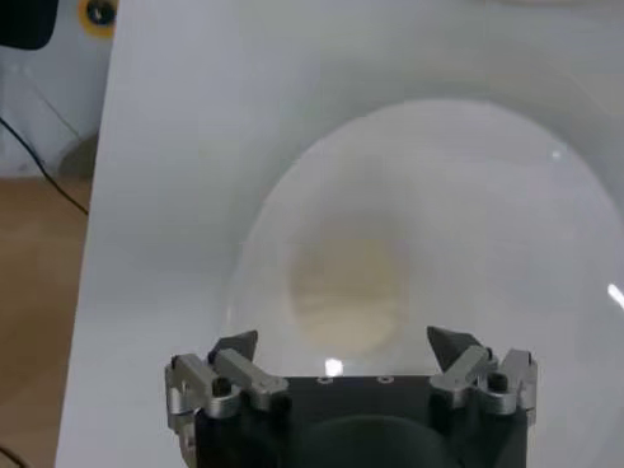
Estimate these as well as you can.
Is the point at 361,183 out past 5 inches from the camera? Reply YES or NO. YES
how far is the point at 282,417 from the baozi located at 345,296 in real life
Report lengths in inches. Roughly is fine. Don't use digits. Six inches
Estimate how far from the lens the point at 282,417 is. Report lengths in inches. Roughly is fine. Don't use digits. Six inches
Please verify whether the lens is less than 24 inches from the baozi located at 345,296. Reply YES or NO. YES
